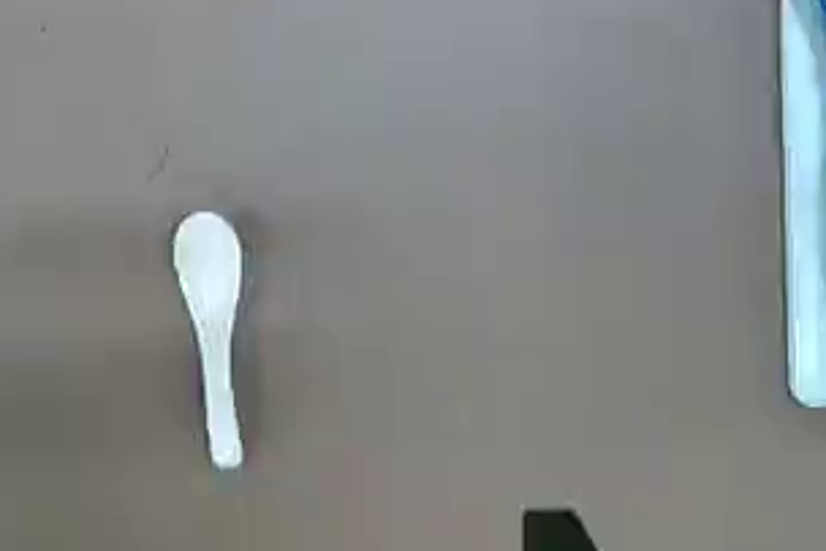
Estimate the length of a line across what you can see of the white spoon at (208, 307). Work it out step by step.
True size ≈ 13.8 cm
Edges: (207, 212), (210, 454)
Size in the image = √((210 - 207)² + (454 - 212)²) = 242 px
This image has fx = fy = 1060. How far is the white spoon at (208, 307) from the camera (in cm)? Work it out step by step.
Depth = focal length × true size / size in the image = 1060 × 13.8 / 242 = 60.4 cm
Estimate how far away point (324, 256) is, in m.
0.588
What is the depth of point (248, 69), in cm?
58.3
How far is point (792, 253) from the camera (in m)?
0.573
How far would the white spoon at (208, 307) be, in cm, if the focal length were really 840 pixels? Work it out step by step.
Depth = focal length × true size / size in the image = 840 × 13.8 / 242 = 47.9 cm
